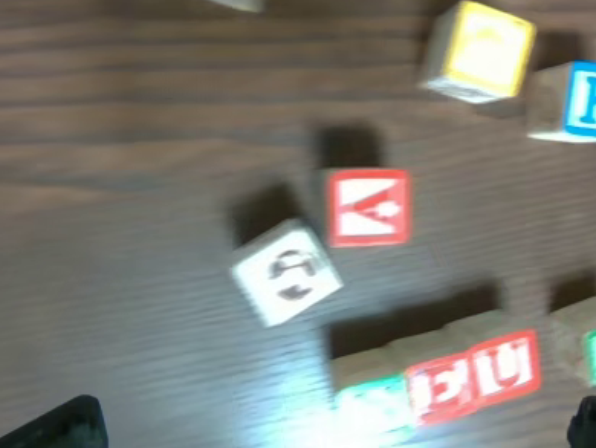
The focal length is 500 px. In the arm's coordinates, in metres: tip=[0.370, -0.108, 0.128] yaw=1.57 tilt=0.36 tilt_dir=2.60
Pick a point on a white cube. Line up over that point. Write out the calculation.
White cube: at (285, 272)
Where the gripper would land: (280, 295)
Gap right in the picture ≈ 0.002 m
Gap up in the picture ≈ 0.009 m
Picture right, in the arm's axes = (cos(yaw), sin(yaw)) = (cos(1.57), sin(1.57)) = (0.001, 1.000)
Picture up, in the arm's axes = (-sin(yaw), cos(yaw)) = (-1.000, 0.001)
Move = gap right × picture right + gap up × picture up = 0.002 × (0.001, 1.000) + 0.009 × (-1.000, 0.001) = (-0.009, 0.002) m
Goal = tip + move = (0.370, -0.108) + (-0.009, 0.002) = (0.361, -0.106) m
Distance to move = √((-0.009)² + 0.002²) = 0.009 m
Lined up already (within 0.02 m)? 0.009 < 0.02, so yes
